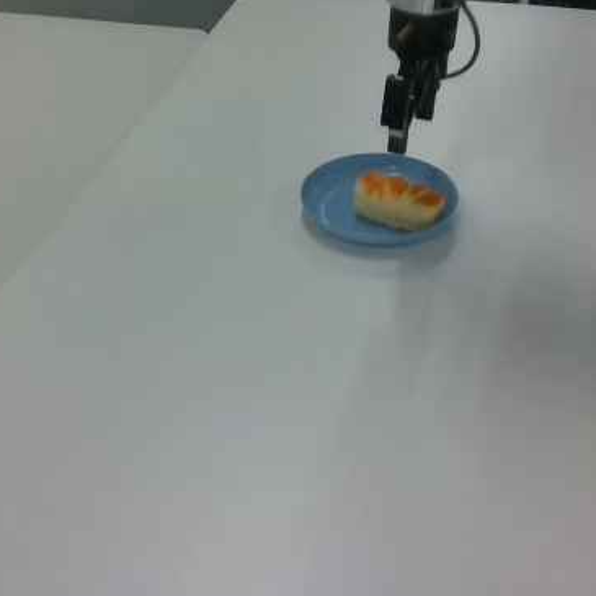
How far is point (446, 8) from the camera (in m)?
1.062
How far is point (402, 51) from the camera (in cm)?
110.5
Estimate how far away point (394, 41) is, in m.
1.109
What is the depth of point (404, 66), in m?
1.112
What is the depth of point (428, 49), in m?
1.093
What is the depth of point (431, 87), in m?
1.194
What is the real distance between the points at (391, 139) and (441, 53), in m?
0.112
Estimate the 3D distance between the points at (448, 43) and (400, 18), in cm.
6.0
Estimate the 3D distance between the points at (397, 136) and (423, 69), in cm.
8.0
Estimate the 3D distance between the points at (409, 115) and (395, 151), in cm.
4.7
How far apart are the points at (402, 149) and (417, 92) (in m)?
0.069
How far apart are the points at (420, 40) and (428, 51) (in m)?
0.017
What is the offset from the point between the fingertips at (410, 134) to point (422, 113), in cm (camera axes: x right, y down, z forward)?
2.0, -2.9, 2.6
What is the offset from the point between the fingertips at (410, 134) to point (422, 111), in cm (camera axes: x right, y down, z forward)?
2.0, -3.1, 2.5
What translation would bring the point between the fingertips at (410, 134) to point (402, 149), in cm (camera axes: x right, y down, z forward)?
-1.9, 2.2, -4.2
